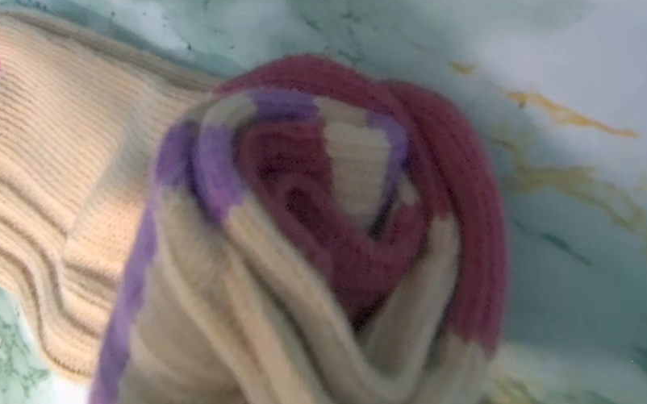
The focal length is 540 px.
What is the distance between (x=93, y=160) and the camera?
137 mm

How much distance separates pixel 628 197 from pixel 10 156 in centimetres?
15.0

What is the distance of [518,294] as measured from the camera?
0.097 m

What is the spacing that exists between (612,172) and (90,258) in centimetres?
11.3

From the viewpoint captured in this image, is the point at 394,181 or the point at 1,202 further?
the point at 1,202

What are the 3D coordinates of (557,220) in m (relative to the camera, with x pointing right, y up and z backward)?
(0.037, -0.002, -0.090)

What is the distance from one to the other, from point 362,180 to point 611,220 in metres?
0.038

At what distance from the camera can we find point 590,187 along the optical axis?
86mm

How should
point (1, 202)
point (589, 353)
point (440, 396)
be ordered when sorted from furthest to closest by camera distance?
1. point (1, 202)
2. point (589, 353)
3. point (440, 396)

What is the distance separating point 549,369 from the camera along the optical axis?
0.317 feet

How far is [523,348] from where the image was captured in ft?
0.322

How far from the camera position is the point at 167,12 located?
0.417ft

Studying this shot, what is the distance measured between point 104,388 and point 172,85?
61 millimetres

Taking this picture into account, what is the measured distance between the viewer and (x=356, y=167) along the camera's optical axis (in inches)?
3.22

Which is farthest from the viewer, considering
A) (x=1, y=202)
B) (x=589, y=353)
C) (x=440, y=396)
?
(x=1, y=202)

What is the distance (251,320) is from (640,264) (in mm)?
58

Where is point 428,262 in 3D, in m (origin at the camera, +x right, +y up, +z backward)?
(0.015, -0.007, -0.081)

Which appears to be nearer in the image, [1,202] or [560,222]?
[560,222]

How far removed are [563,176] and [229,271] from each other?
5.4 cm

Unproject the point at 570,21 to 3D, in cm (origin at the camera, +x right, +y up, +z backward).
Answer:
(3.8, 2.6, -8.2)

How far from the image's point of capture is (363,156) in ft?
0.269

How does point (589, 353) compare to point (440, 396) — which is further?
point (589, 353)

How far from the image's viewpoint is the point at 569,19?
8.2 cm
